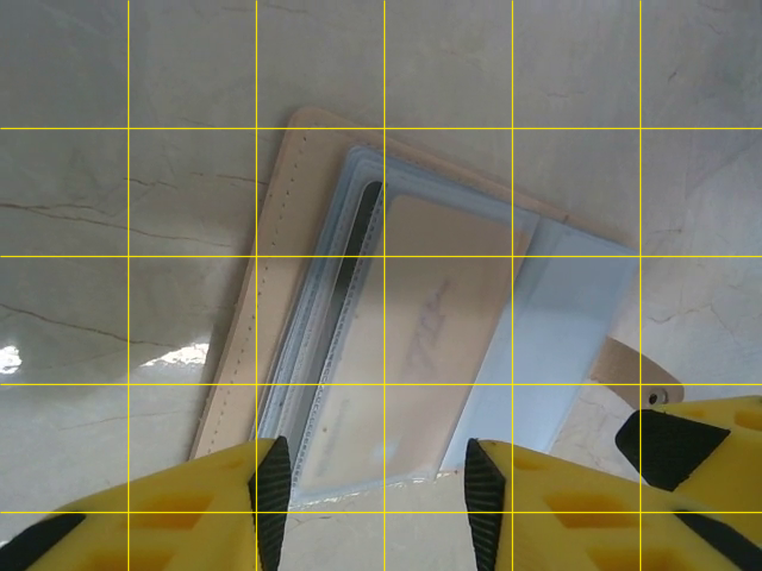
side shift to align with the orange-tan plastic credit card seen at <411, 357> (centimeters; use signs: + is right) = 1.0
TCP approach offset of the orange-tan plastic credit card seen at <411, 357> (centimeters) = 4.4
